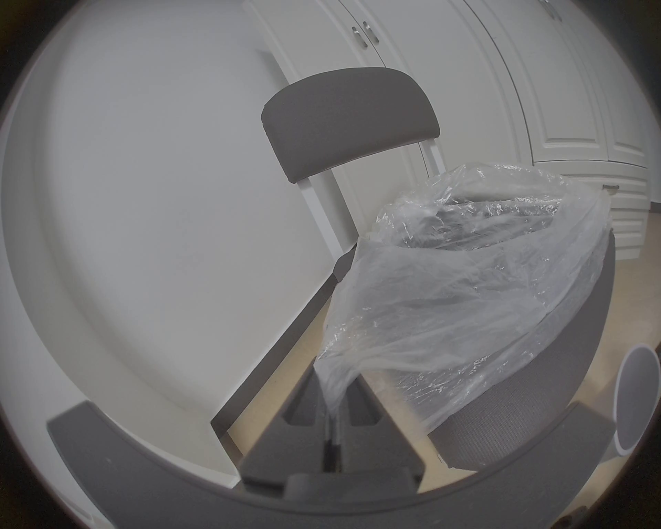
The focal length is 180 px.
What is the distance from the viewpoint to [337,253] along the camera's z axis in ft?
1.190

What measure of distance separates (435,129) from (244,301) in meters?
0.821

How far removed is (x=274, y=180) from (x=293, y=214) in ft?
0.603

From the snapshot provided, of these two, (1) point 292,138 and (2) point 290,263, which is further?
(2) point 290,263

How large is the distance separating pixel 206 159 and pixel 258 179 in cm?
23.7

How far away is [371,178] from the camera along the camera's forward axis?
2.297 ft

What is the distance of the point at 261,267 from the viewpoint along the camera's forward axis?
28.37 inches

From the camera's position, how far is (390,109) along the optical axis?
0.288 m

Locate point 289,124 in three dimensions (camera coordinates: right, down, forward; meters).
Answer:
(-0.073, -0.254, 0.267)

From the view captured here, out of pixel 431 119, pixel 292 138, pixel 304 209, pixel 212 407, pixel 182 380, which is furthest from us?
pixel 304 209

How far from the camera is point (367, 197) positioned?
0.761 metres

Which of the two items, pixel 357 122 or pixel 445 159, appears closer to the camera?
pixel 357 122

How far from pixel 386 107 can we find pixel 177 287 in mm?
759

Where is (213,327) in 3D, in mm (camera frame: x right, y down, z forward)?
(-418, 222, 552)

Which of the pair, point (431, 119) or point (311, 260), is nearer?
point (431, 119)

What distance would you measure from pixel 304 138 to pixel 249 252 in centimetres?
51.8

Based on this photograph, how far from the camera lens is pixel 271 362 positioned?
0.706 meters

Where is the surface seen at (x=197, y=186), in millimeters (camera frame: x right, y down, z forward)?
(-479, -286, 516)

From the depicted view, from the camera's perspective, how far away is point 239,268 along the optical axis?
644 mm

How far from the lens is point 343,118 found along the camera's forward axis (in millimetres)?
279

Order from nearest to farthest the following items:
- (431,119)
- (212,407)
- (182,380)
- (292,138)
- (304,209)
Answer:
(292,138), (431,119), (182,380), (212,407), (304,209)

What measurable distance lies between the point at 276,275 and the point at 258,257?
0.115 m

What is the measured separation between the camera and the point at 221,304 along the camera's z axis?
0.584 metres
